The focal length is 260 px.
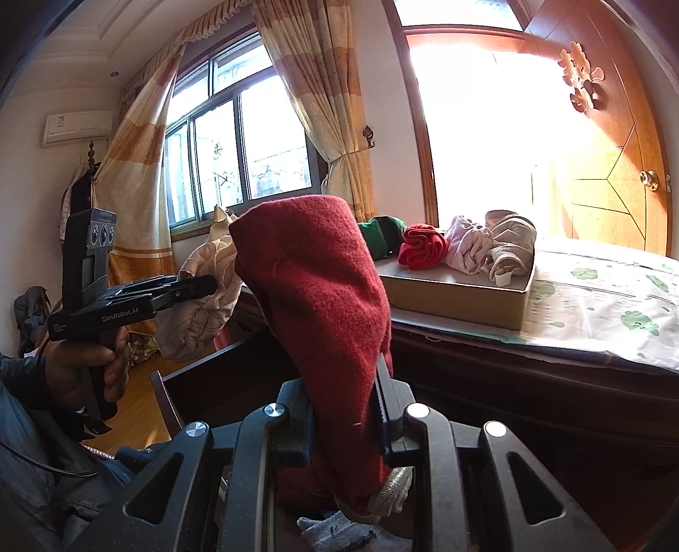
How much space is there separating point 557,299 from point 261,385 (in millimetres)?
389

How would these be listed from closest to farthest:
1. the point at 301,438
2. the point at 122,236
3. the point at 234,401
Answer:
the point at 301,438
the point at 234,401
the point at 122,236

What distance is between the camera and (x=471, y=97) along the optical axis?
1007 mm

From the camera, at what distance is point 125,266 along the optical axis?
1393 mm

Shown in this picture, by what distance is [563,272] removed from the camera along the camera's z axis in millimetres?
257

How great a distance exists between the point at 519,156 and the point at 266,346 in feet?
4.985

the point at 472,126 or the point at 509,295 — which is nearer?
the point at 509,295

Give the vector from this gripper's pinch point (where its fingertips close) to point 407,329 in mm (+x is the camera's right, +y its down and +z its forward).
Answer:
(48, -8, 65)

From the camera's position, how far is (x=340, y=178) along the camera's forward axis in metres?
1.234

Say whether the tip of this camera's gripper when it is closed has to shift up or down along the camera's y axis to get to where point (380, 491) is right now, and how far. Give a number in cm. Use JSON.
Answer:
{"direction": "down", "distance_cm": 4.9}

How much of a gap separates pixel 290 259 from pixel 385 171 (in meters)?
1.329

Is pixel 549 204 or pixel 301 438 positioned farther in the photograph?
pixel 549 204

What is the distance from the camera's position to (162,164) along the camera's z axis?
5.013 feet

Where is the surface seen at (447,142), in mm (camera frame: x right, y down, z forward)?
(561, -812, 1158)

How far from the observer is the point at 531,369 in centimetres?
12.8

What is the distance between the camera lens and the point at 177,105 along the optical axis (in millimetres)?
1538

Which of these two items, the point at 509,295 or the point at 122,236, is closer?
the point at 509,295

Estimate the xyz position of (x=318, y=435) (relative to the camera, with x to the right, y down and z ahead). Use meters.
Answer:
(-0.009, 0.050, 0.081)

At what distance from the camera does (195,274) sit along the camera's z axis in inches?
7.99

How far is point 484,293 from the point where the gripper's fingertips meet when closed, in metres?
0.117

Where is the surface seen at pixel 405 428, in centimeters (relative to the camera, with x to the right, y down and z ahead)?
(1.9, 4.1, 6.9)

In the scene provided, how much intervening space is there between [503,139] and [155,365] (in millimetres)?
2682

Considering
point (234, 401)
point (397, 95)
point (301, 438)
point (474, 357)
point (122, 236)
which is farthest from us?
point (122, 236)

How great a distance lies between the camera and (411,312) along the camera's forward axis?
0.222m

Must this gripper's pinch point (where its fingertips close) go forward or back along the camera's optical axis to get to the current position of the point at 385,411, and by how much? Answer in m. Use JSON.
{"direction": "back", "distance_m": 0.054}

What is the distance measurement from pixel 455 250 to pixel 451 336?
0.173 metres

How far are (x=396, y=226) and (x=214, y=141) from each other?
193.0cm
